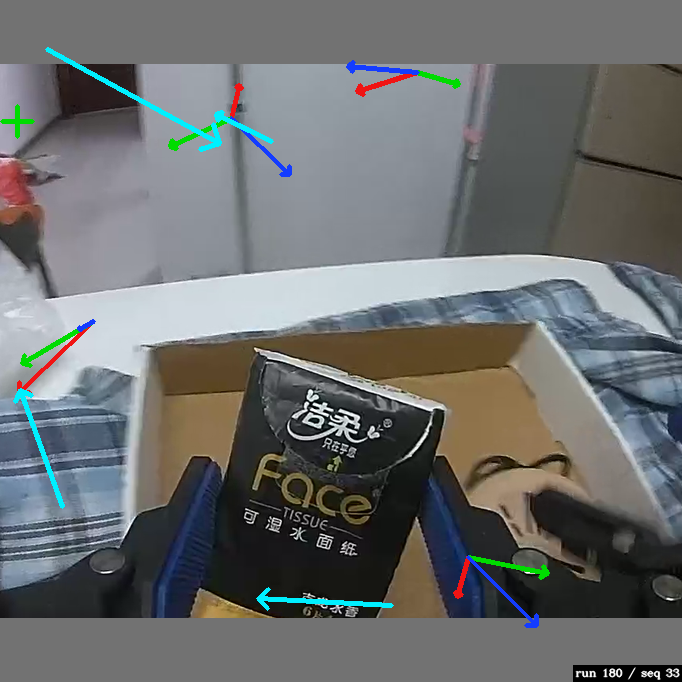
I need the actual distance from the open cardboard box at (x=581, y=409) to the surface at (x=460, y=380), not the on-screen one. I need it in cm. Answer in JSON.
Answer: {"answer_cm": 8.1}
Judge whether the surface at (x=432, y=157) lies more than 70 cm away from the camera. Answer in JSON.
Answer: {"answer": true}
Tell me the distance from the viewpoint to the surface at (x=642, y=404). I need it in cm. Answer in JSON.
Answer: {"answer_cm": 30.5}
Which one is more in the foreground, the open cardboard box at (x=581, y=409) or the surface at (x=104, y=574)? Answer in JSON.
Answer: {"answer": "surface at (x=104, y=574)"}
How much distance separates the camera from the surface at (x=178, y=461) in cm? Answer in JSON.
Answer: {"answer_cm": 23.5}
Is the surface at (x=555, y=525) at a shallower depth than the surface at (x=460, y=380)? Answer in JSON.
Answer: {"answer": true}
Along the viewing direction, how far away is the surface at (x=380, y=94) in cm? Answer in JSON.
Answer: {"answer_cm": 117.8}
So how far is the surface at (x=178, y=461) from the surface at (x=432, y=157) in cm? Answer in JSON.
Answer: {"answer_cm": 128.6}
